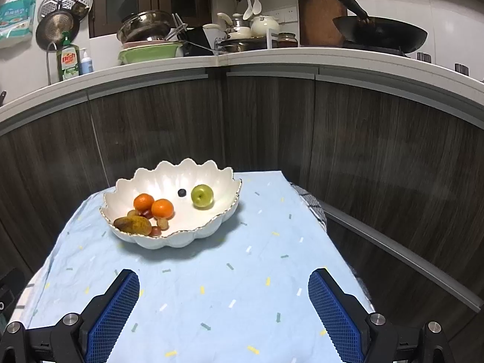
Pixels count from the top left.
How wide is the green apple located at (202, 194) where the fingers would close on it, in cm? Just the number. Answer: 4.7
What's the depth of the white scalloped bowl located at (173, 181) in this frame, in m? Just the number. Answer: 0.552
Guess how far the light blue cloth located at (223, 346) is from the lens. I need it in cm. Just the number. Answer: 24.0
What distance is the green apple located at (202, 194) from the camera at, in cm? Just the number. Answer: 46.4
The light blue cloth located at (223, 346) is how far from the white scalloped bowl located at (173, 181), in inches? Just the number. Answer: 16.0
